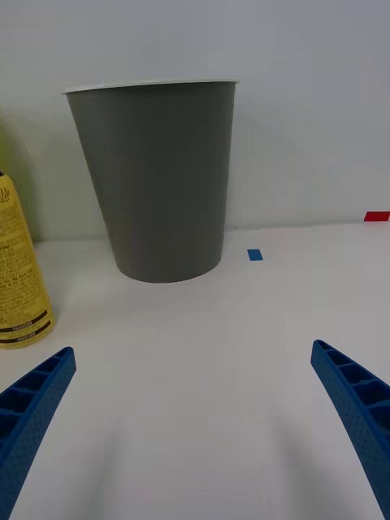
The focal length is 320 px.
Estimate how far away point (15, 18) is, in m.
0.434
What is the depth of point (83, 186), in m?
0.540
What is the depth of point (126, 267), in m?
0.431
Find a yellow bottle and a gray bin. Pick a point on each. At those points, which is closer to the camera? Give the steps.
Yellow bottle: at (24, 305), depth ≈ 30.1 cm
Gray bin: at (158, 174), depth ≈ 34.7 cm
Depths: 30.1 < 34.7
Answer: yellow bottle
